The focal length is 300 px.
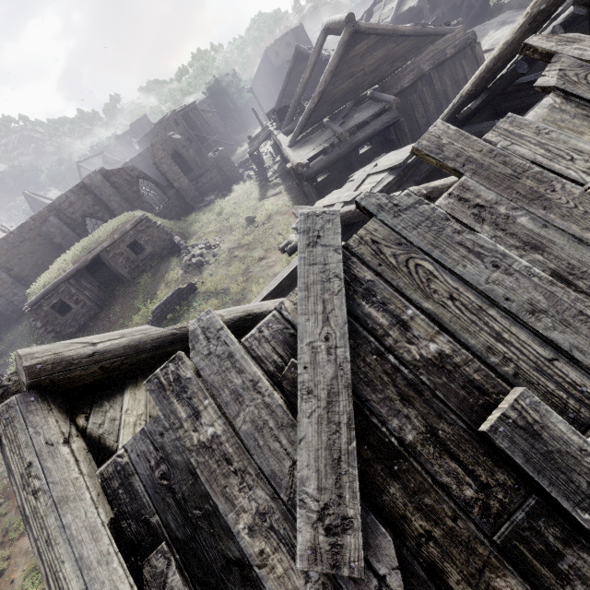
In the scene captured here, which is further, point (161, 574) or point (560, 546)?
point (161, 574)

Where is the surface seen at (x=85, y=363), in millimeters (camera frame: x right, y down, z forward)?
(-1866, 611, 2625)

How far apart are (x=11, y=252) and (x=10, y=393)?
26.9 m

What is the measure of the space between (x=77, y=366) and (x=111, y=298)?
19.0 meters

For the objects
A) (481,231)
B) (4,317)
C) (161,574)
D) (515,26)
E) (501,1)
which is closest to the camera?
(161,574)

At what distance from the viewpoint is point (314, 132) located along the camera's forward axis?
1392cm

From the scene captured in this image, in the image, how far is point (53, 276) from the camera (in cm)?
1764

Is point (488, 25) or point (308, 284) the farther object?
point (488, 25)

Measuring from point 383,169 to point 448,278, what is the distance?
24.8 ft

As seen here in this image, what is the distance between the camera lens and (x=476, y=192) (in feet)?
8.08

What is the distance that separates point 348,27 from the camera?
11.8 meters

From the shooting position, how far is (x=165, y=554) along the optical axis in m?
1.96

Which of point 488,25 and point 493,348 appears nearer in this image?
point 493,348

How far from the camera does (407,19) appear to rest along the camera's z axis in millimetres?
25031

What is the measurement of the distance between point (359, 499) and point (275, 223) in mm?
16216

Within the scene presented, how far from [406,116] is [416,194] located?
1446cm

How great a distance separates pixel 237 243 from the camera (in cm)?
1730

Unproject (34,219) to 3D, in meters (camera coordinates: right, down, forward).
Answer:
(-19.49, -5.62, 22.08)

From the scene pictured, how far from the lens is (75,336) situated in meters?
17.7

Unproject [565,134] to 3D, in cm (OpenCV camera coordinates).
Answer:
(225, -134, 245)

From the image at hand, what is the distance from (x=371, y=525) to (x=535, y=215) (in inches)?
98.4

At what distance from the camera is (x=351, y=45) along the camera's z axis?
40.5ft

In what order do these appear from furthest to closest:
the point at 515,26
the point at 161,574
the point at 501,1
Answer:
1. the point at 501,1
2. the point at 515,26
3. the point at 161,574
